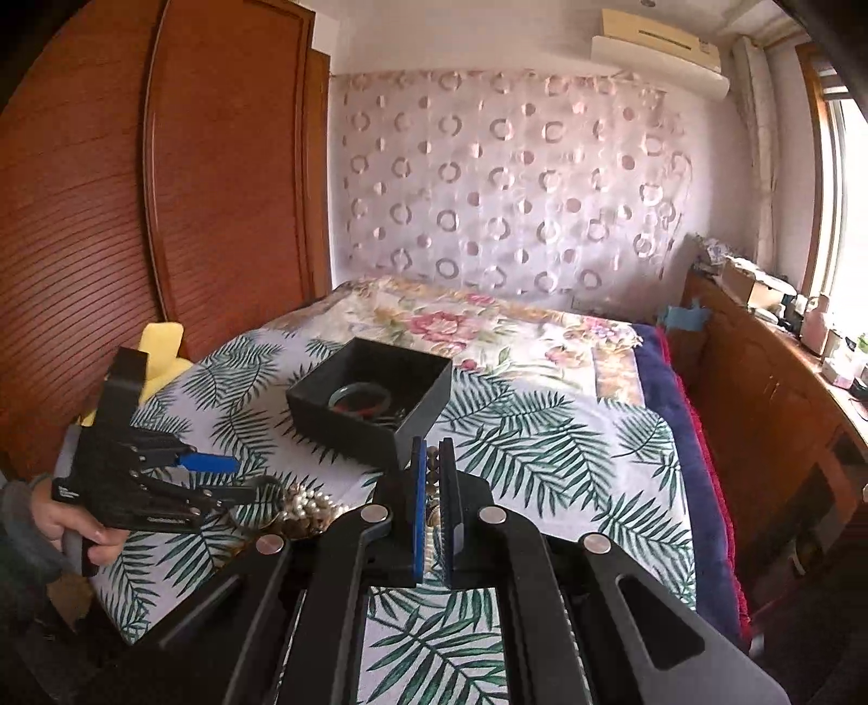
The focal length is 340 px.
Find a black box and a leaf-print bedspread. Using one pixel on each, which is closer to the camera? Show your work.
Black box: pixel (417, 380), depth ~ 37.7 cm
Leaf-print bedspread: pixel (580, 463), depth ~ 29.8 cm
Depths: 29.8 < 37.7
Answer: leaf-print bedspread
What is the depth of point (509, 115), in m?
1.53
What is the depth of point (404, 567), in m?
0.07
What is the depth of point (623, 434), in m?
0.33
